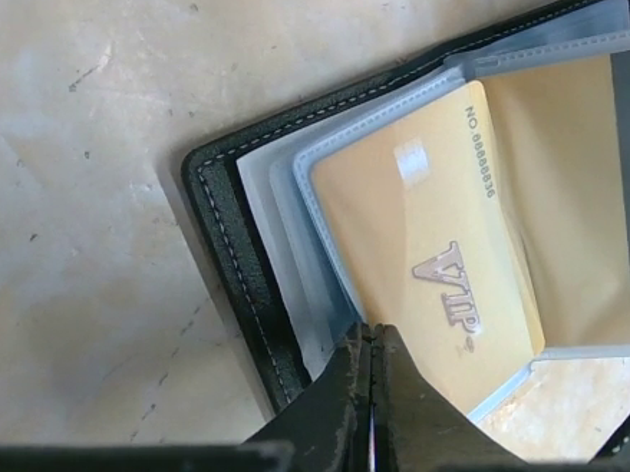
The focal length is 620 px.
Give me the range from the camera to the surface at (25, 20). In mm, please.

114 mm.

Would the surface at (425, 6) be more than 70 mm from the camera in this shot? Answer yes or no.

Yes.

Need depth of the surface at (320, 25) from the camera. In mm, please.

147 mm.

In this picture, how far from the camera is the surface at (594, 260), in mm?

162 mm.

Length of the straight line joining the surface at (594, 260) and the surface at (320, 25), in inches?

3.7 in.

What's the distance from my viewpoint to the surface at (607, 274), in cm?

16.2 cm.

